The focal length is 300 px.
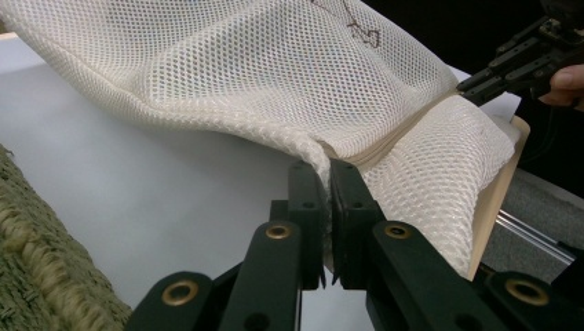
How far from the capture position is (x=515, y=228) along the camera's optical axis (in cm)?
118.8

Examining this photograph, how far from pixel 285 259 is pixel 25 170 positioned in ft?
0.895

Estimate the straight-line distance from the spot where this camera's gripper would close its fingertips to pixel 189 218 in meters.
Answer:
0.150

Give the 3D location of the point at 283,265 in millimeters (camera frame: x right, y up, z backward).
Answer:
(-2, -20, -60)

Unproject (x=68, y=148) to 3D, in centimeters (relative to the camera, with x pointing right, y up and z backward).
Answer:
(-19.4, 1.5, -25.6)

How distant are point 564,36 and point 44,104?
495mm

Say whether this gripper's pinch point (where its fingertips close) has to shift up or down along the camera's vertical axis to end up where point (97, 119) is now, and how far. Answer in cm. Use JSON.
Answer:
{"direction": "up", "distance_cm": 5.2}

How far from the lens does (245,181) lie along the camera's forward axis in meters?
0.262

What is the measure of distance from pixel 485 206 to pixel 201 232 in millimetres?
275

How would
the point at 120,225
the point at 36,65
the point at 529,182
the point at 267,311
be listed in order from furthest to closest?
1. the point at 529,182
2. the point at 36,65
3. the point at 120,225
4. the point at 267,311

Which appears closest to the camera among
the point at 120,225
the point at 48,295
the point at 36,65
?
the point at 48,295

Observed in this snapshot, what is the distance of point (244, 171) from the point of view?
0.883 feet

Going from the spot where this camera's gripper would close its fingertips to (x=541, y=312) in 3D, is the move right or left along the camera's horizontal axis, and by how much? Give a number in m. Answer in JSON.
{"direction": "right", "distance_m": 0.033}

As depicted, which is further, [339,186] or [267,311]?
[339,186]

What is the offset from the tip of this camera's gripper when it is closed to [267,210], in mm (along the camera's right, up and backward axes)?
(-29, -29, -131)

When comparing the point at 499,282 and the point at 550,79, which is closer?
the point at 499,282

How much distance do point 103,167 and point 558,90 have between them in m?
0.435

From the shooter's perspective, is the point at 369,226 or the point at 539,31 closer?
the point at 369,226

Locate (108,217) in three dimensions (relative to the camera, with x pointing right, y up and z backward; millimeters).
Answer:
(-136, -38, -220)

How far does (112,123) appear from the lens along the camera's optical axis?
0.931ft

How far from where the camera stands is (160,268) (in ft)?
0.661

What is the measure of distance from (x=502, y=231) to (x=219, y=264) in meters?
1.321

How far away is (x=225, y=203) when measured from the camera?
0.244m

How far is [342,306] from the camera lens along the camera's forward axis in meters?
0.201

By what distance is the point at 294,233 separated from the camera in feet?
0.232

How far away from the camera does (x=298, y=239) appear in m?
0.069
